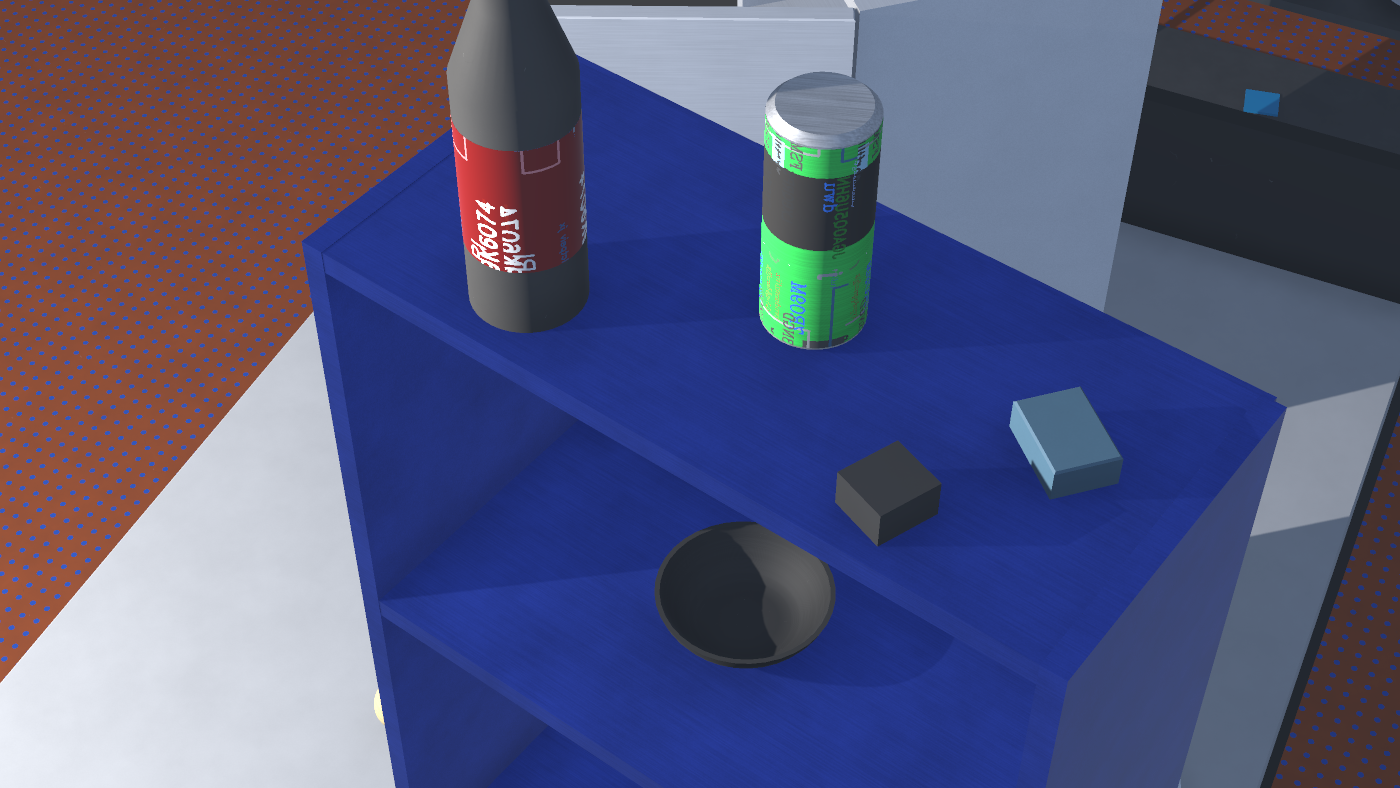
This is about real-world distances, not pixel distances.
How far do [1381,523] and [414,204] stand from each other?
1966 millimetres

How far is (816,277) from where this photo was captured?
1.023 metres

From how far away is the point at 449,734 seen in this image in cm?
147.1

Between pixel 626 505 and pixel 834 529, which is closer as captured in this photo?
pixel 834 529

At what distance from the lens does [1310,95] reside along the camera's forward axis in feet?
11.065

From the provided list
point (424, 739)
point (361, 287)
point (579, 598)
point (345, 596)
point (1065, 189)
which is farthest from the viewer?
point (345, 596)

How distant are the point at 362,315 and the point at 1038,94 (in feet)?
1.816

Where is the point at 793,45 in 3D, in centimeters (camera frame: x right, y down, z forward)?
(6.0, -22.3, 140.7)

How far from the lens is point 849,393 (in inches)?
41.06

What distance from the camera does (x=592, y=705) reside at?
126.2 cm

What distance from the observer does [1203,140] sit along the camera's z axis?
189.5 centimetres

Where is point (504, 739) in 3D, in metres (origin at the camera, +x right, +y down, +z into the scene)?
(-0.138, 0.243, 1.544)

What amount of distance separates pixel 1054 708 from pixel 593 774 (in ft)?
2.215

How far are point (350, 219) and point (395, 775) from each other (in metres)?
0.479

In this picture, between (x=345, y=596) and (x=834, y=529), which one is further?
(x=345, y=596)

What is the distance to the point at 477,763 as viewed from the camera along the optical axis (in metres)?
1.526

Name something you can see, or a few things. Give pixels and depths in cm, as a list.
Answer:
- block (887, 493): 97.2 cm
- bowl (743, 595): 131.2 cm

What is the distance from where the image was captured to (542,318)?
106.5 centimetres
